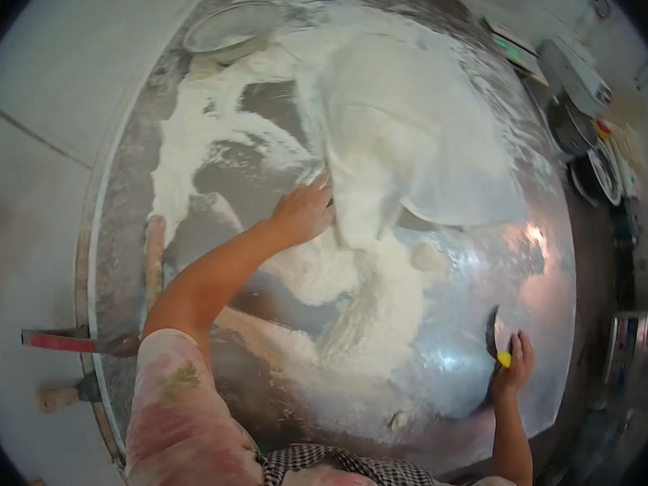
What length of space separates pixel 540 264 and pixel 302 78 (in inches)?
25.77

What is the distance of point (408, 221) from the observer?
390 millimetres

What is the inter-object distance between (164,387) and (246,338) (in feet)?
0.77

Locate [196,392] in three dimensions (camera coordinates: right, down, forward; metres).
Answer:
(-0.115, 0.135, 0.174)

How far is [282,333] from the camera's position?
1.260 ft

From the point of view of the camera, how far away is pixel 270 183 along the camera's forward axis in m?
0.43

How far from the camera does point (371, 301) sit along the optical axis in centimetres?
36.3

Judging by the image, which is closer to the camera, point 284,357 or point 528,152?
point 284,357

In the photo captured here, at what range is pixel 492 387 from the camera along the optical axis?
33.0 centimetres

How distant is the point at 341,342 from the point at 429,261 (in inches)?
7.62

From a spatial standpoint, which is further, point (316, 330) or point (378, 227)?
point (316, 330)

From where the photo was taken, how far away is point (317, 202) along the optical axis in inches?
15.67

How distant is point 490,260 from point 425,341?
0.19m

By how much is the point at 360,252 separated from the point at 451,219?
6.86 inches

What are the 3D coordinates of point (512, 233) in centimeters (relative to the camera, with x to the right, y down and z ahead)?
(37.7, -2.0, 39.4)

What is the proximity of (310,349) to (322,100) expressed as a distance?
0.46 meters

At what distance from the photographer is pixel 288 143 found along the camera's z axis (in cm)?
44.0

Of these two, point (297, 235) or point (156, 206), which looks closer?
point (297, 235)

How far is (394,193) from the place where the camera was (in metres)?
0.39

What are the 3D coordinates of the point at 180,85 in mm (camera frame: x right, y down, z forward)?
(-376, -416, 478)

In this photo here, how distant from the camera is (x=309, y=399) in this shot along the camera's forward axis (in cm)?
36.4
